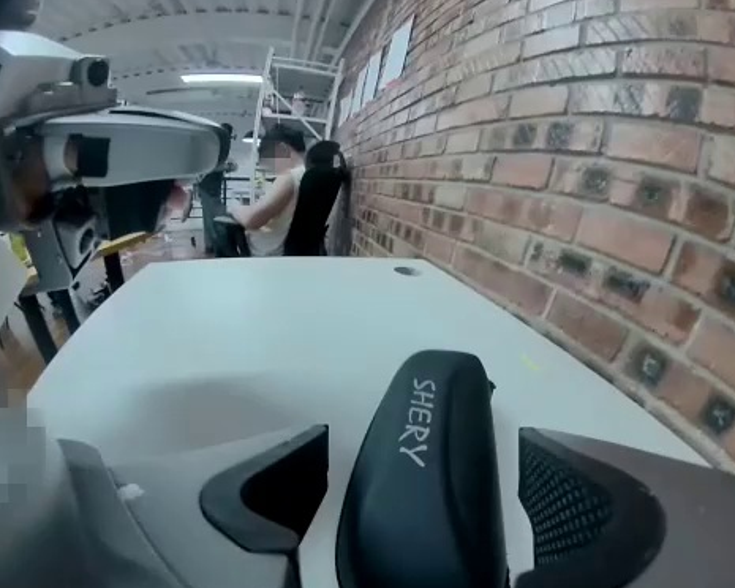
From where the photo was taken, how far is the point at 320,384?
193 mm

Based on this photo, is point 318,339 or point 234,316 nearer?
point 318,339

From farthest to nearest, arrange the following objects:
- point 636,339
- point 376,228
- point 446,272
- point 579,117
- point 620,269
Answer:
point 376,228
point 446,272
point 579,117
point 620,269
point 636,339

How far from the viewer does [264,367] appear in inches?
8.17

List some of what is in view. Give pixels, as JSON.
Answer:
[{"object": "glasses case", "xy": [427, 498]}]

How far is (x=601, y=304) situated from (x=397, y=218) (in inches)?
24.46

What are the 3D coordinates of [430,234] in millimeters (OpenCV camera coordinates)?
(150, -147, 563)

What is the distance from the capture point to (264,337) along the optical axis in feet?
0.809

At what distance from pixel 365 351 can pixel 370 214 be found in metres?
0.838

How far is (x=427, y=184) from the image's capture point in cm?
56.9

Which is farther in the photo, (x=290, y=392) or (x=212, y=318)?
(x=212, y=318)

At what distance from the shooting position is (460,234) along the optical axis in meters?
0.455

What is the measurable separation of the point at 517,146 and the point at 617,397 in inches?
15.40

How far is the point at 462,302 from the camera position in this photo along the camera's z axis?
35.8cm

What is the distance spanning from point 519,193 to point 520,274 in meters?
0.130

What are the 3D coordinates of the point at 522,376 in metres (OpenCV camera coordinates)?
(0.157, 0.085, 0.202)

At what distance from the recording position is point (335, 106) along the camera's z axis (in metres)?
1.758

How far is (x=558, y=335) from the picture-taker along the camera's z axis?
25.5 cm
